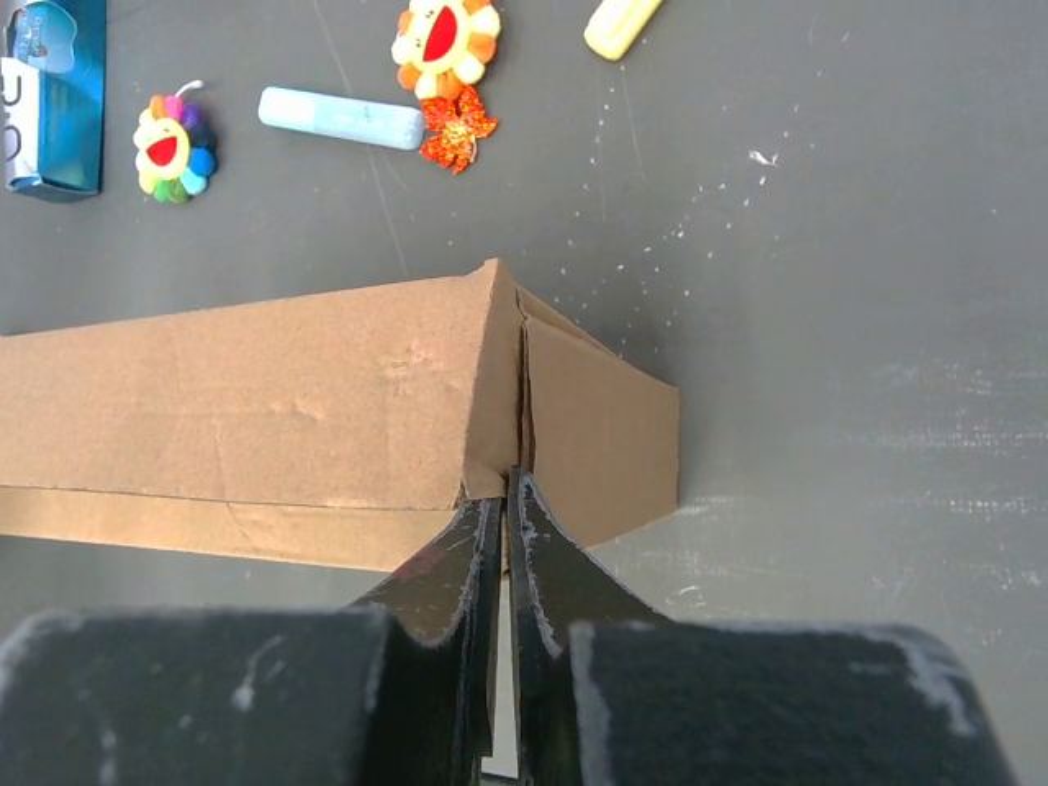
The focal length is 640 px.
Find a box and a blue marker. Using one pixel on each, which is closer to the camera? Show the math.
Box: at (318, 429), depth: about 14.2 cm
Blue marker: at (311, 113), depth: about 38.7 cm
Depths: 14.2 < 38.7
Closer to the camera: box
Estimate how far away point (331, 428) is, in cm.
14.0
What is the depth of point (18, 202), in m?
0.539
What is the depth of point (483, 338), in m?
0.134
